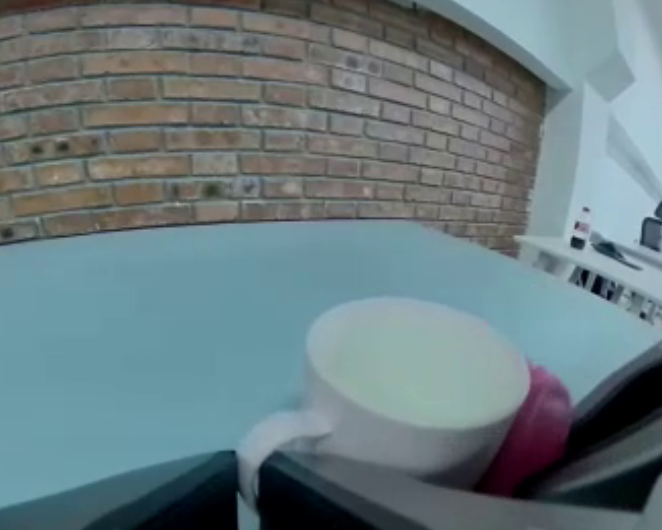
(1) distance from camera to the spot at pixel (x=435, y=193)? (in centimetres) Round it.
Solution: Approx. 103 cm
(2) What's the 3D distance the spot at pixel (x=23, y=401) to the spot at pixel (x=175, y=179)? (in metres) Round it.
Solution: Approx. 0.58 m
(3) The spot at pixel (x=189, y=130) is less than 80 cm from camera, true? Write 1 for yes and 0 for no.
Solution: 1
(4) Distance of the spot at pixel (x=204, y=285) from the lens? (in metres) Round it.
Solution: Approx. 0.36 m
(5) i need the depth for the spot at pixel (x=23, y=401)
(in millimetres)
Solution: Approx. 127 mm
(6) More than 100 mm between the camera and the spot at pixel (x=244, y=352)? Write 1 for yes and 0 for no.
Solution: 1
